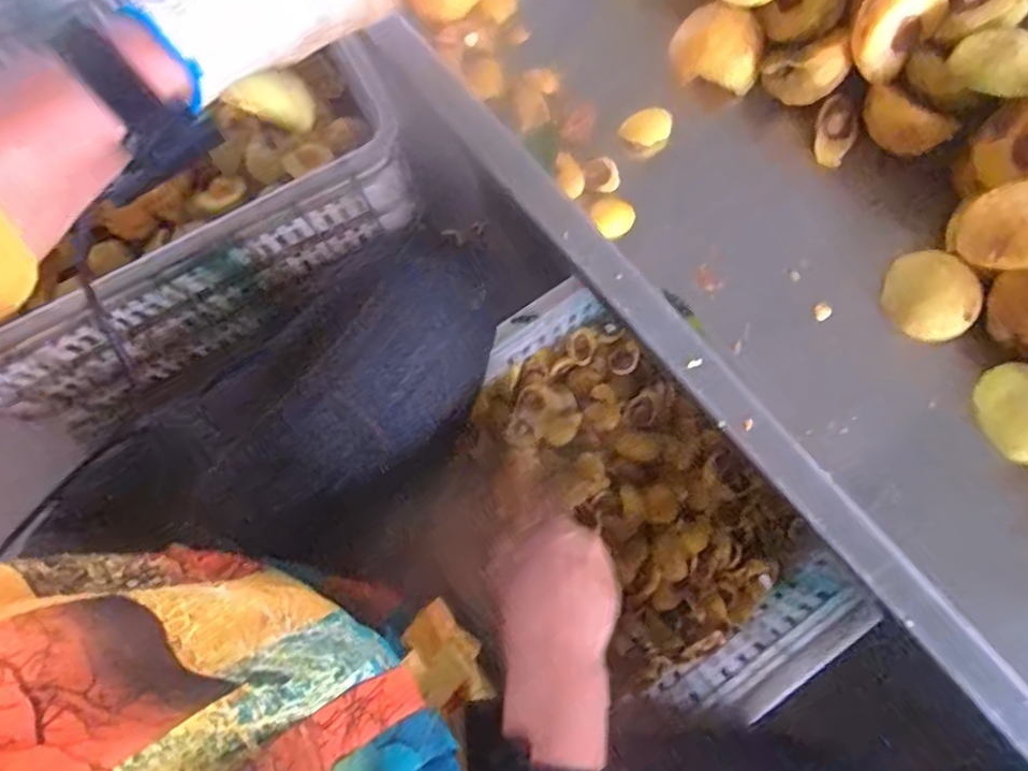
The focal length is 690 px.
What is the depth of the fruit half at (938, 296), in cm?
42.6
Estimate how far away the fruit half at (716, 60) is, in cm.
46.1
